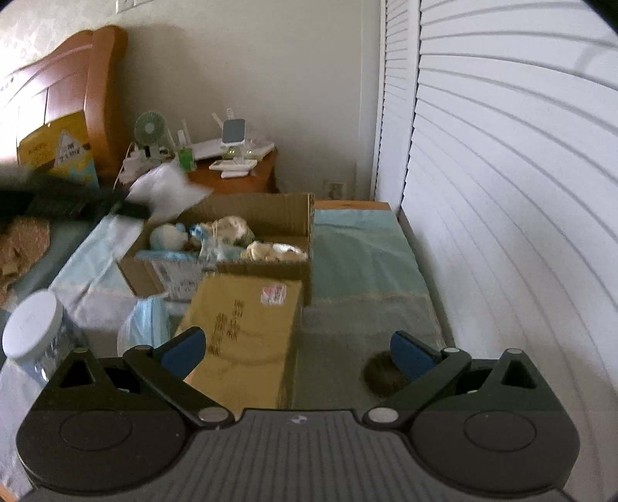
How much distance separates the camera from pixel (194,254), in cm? approx. 33.4 centimeters
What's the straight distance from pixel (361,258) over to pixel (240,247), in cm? approx. 15.3 centimeters
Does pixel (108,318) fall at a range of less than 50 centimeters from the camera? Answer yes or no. yes
